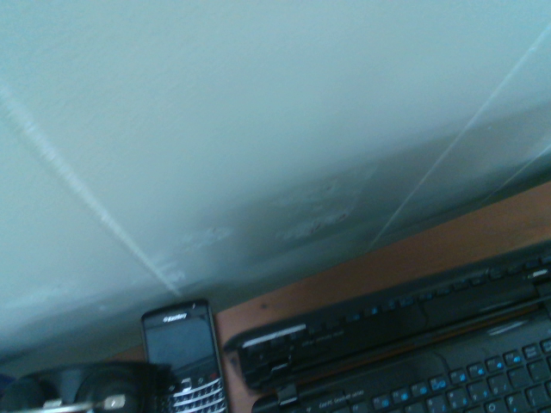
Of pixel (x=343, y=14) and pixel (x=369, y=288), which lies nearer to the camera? pixel (x=343, y=14)
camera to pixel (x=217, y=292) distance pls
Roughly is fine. 56 cm
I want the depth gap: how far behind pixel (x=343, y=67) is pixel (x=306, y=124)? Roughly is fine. 4 cm
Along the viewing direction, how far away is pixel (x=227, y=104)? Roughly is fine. 22 cm
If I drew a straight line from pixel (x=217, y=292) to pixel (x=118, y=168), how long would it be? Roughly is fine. 34 cm
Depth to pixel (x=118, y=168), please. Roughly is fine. 24 cm
